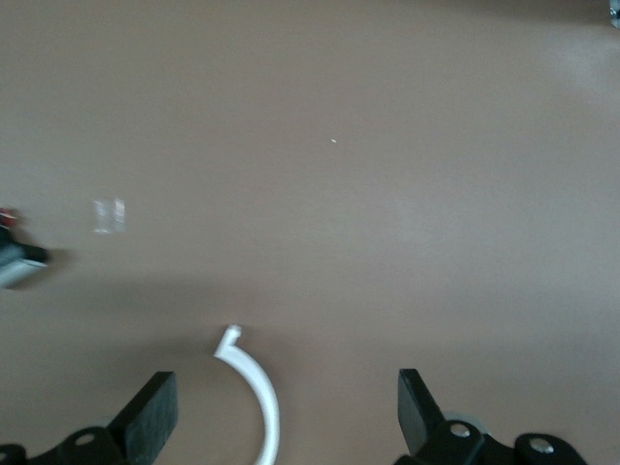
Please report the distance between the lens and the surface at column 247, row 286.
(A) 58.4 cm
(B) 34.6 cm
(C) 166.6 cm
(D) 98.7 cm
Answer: B
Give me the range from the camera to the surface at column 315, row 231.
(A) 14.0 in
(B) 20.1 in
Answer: A
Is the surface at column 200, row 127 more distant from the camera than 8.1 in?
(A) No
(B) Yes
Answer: B
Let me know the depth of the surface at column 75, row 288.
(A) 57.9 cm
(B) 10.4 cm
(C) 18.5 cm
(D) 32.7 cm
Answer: D
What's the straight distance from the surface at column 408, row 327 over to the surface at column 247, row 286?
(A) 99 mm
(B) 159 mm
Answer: B
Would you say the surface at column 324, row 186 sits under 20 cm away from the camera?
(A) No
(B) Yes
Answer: A
